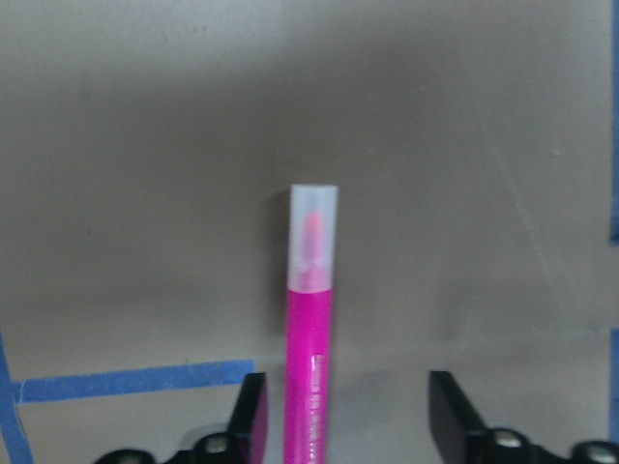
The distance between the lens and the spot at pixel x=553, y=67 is 14.7 cm.
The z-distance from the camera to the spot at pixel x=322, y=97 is 15.2 cm.
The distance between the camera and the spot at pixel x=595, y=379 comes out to 16.8 cm.
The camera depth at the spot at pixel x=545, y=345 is 16.6 cm.
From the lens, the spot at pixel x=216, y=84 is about 15.3 cm away.
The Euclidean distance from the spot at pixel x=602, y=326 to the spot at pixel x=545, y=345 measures 2.1 cm.
